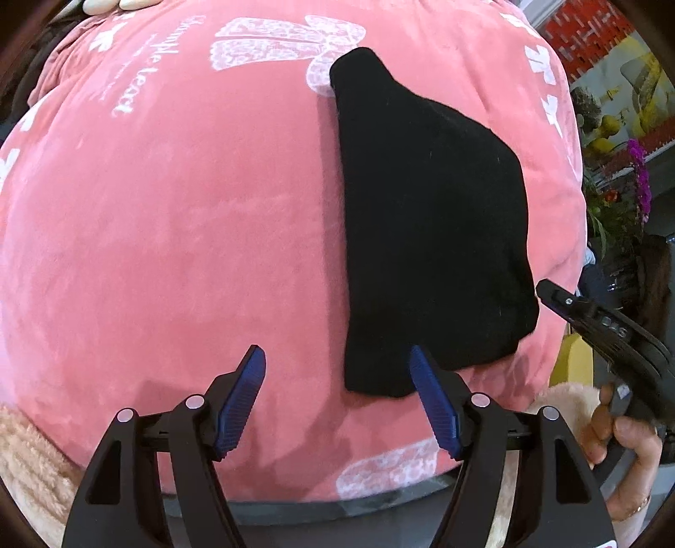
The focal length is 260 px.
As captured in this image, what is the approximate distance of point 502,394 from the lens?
0.238m

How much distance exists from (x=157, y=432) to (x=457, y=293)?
22.4 cm

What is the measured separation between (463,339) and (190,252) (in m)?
0.230

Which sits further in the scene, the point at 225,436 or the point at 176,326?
the point at 176,326

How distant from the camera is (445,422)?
0.238 feet

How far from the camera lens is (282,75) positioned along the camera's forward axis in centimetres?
20.6

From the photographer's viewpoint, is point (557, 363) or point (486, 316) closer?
point (486, 316)

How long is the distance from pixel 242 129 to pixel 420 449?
326mm

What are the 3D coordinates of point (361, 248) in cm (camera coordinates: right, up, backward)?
(1.6, 2.5, -19.4)

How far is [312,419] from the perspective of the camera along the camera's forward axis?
0.173 m

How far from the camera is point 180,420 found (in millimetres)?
62

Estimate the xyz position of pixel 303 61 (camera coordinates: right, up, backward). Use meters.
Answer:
(-0.043, 0.255, -0.221)

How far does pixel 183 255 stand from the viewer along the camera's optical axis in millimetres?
155

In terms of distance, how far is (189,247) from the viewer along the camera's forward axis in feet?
0.516

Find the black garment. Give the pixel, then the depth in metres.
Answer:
[430, 236], 0.203 metres

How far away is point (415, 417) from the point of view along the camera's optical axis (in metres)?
0.201

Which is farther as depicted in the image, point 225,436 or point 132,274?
point 132,274

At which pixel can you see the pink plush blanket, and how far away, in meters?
(169, 232), 0.154 meters

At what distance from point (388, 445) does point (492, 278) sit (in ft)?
0.588
